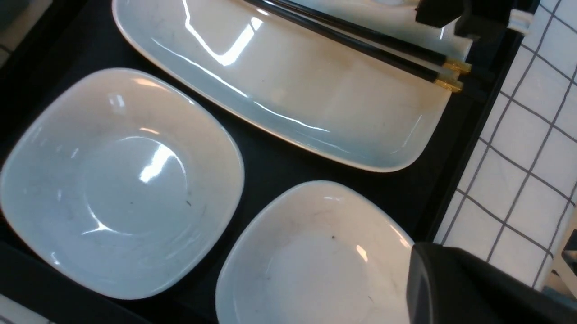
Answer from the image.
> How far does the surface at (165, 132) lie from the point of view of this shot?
approximately 0.271 meters
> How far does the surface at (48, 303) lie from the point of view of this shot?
approximately 0.233 meters
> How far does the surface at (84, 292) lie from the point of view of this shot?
approximately 0.235 meters
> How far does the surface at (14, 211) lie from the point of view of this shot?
approximately 0.233 meters
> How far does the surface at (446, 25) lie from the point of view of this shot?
approximately 0.318 meters
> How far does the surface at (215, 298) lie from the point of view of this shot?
approximately 0.267 meters
